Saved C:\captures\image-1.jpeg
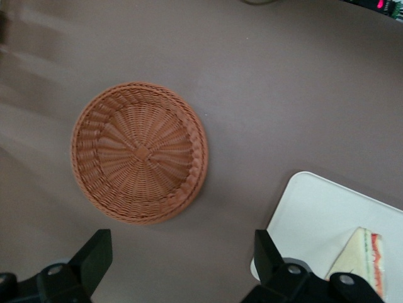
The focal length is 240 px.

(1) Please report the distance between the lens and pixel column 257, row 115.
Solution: 524mm
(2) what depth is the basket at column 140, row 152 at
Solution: 542mm
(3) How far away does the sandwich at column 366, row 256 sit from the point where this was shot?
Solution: 491mm
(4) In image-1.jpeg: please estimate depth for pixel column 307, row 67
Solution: 508mm
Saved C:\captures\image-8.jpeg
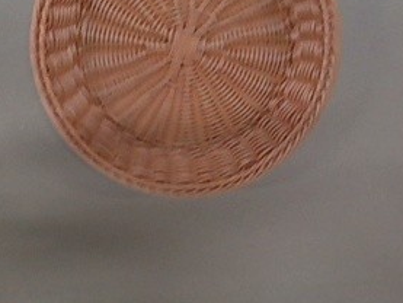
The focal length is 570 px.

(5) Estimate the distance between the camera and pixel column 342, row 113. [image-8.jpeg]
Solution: 622mm
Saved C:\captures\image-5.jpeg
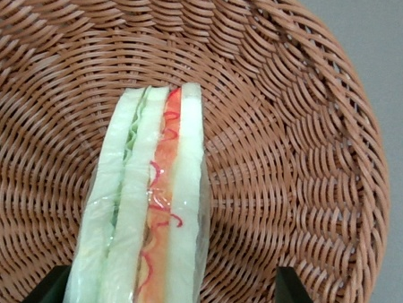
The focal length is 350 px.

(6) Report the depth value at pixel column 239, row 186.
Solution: 224mm
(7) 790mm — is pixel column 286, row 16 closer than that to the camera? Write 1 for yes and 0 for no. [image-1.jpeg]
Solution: 1
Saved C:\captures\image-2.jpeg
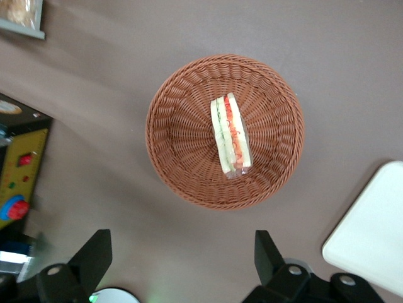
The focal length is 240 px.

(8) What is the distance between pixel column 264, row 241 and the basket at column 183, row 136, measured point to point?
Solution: 391mm
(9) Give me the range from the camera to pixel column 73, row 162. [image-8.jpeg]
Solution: 617mm
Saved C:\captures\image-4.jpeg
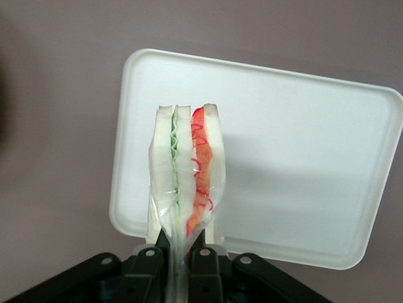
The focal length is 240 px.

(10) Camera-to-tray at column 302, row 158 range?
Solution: 343mm
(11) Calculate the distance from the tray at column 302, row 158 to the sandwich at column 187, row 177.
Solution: 242mm
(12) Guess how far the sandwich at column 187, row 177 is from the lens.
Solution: 153mm
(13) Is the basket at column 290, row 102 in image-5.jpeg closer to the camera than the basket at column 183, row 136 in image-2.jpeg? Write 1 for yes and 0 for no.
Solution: 1
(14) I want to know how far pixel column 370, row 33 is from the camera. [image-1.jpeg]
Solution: 492mm
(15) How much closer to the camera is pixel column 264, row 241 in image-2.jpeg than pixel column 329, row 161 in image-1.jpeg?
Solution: 388mm
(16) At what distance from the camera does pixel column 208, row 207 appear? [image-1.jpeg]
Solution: 549mm
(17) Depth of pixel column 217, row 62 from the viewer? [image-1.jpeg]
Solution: 524mm
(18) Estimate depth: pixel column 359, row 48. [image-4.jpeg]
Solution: 319mm
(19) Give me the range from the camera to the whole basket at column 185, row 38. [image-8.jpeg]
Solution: 578mm
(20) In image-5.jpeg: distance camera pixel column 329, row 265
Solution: 204mm
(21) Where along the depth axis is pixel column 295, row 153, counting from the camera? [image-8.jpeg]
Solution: 631mm
